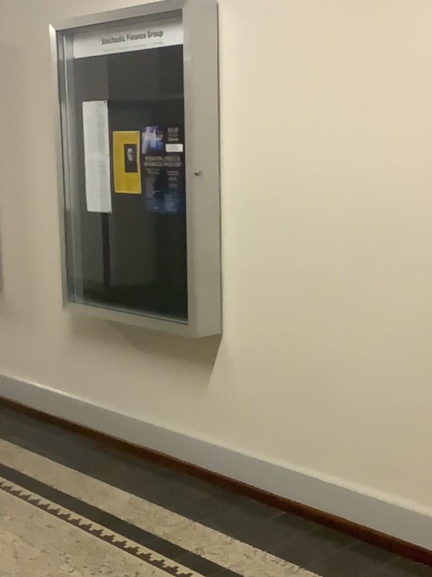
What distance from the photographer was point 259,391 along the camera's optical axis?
4.03 metres

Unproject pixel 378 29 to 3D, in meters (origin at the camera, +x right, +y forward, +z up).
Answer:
(0.60, 3.33, 0.95)

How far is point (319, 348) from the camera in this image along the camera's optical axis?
374 centimetres

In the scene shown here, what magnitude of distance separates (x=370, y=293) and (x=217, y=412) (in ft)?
3.61

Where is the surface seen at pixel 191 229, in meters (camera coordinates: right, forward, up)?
(-0.11, 4.03, 0.26)

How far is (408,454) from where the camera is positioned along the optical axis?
3.46m

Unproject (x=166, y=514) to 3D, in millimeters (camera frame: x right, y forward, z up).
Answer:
(-212, 3909, -972)

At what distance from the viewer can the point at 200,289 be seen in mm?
4047

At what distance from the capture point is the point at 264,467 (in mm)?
4045

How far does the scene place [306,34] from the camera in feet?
11.8

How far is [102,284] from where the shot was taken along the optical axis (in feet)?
15.3

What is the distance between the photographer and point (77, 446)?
4.81 metres

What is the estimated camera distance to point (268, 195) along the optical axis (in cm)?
385
